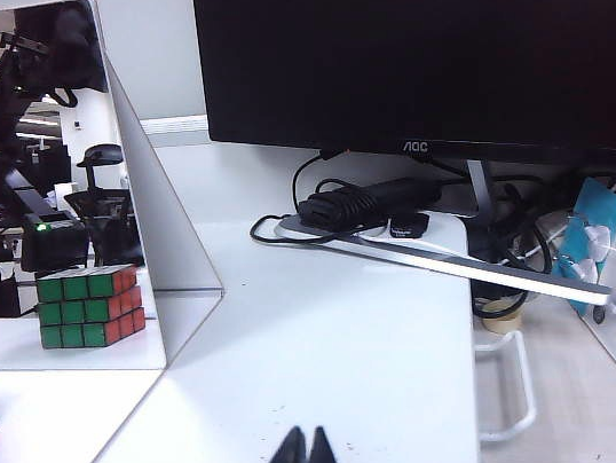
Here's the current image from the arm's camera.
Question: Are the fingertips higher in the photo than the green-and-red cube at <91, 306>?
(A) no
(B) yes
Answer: A

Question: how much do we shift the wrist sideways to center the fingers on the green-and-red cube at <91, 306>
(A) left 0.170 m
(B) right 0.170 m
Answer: A

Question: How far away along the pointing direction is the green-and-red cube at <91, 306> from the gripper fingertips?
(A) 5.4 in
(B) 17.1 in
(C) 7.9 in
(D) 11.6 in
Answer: C

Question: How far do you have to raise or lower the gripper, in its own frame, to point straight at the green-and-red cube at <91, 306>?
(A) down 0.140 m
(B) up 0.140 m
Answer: A

